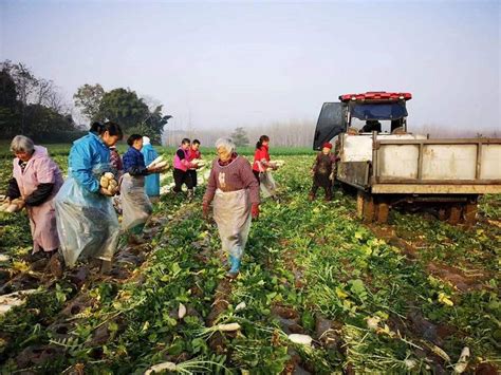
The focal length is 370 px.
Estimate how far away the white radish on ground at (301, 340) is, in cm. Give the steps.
Endpoints: (287, 337), (312, 340)
Actual span ≈ 20.5 cm
Apparent span = √((312 - 287)² + (340 - 337)²) = 25 px
Depth = focal length · actual span / apparent span = 370 · 20.5 / 25 = 303.4 cm
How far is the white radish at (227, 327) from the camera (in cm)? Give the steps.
Endpoints: (216, 328), (240, 326)
Actual span ≈ 21.0 cm
Apparent span = √((240 - 216)² + (328 - 326)²) = 24 px
Depth = focal length · actual span / apparent span = 370 · 21.0 / 24 = 323.8 cm
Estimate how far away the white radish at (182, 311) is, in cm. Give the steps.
Endpoints: (182, 303), (180, 319)
Actual span ≈ 15.1 cm
Apparent span = √((182 - 180)² + (319 - 303)²) = 16 px
Depth = focal length · actual span / apparent span = 370 · 15.1 / 16 = 349.2 cm
